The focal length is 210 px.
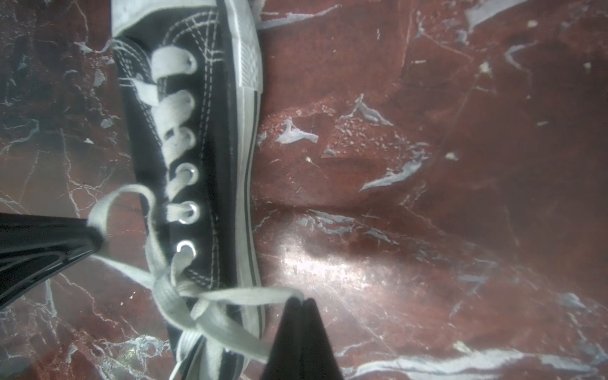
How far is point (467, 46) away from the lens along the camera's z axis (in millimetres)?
103

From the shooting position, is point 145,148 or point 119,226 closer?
point 145,148

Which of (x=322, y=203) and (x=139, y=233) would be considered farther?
(x=139, y=233)

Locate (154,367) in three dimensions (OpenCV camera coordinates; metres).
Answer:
(-0.132, 0.154, 0.196)

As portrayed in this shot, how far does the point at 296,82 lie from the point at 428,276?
12.9 centimetres

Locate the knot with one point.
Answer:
[168,293]

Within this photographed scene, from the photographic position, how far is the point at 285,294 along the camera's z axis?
103 millimetres

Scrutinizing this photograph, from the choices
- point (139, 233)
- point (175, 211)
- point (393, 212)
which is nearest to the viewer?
point (175, 211)

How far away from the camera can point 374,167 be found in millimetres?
121

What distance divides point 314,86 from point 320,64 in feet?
0.038

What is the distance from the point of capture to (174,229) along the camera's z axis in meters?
0.100

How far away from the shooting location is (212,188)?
4.29 inches

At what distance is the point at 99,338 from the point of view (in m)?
0.213

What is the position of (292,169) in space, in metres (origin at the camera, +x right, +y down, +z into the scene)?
(-0.004, -0.010, 0.135)

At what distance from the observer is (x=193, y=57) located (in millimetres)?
98

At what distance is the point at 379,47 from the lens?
0.113 metres

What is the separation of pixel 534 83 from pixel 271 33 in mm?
134

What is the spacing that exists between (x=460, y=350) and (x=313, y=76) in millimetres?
169
